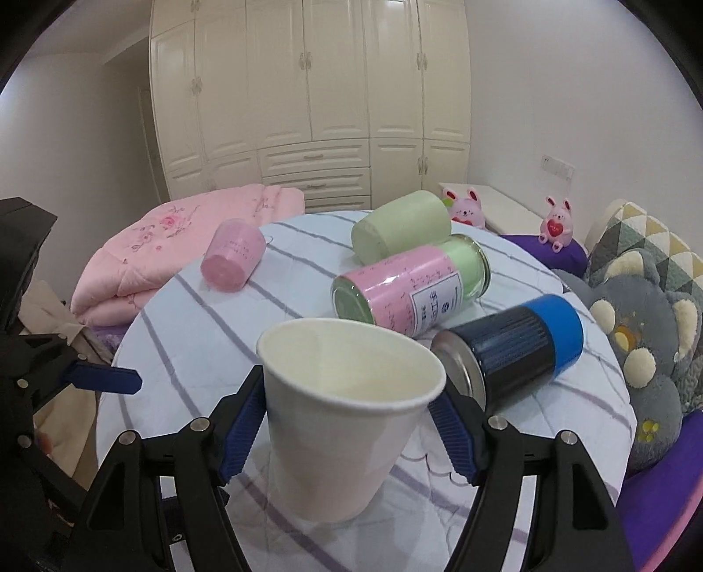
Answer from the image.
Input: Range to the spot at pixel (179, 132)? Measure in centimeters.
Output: 144.4
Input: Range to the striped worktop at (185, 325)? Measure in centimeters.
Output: 24.8
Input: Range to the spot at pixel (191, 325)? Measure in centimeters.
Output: 24.8
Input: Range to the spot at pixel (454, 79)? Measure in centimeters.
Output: 135.0
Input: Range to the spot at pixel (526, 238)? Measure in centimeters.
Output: 67.4
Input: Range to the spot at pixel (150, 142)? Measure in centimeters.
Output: 229.8
